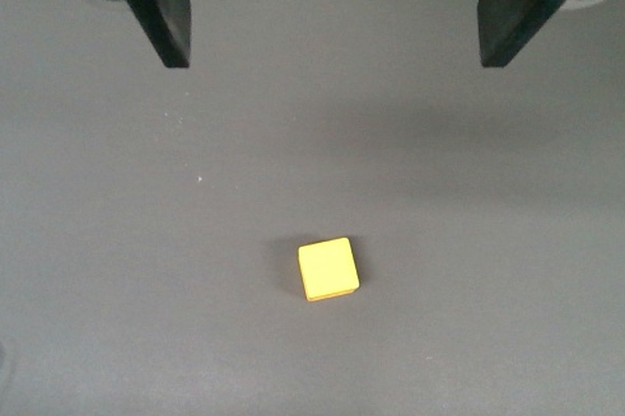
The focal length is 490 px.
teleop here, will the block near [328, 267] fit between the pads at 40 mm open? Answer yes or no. no
